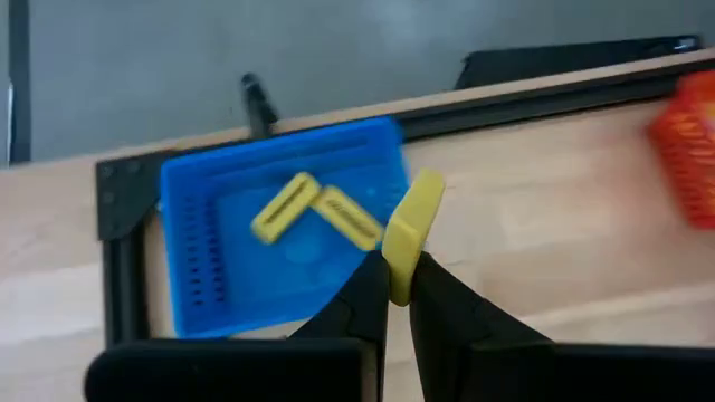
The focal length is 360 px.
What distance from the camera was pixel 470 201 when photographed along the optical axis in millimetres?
280

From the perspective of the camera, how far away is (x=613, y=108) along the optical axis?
294mm

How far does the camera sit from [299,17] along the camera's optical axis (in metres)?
1.107

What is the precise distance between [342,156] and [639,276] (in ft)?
0.789

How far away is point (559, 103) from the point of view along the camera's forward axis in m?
0.285

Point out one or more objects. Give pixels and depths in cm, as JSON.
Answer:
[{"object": "blue tray", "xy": [212, 268], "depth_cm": 25.7}, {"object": "yellow packet", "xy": [412, 228], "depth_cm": 10.3}]

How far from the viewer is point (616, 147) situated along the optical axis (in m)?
0.288

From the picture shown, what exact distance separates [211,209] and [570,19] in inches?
51.54

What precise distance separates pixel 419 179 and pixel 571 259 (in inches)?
8.61

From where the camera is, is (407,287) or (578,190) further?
(578,190)

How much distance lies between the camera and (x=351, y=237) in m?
0.263

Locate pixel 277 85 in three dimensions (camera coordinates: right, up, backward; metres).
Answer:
(-0.244, 0.350, -1.058)

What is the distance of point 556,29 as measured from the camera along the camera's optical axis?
3.700 ft

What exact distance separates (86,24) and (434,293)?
58.29 inches

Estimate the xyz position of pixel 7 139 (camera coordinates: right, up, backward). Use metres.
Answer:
(-1.018, 0.190, -1.033)

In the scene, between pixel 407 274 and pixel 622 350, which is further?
pixel 407 274

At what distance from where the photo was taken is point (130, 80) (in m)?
1.070

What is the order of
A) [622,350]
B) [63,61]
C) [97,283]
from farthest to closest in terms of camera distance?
1. [63,61]
2. [97,283]
3. [622,350]
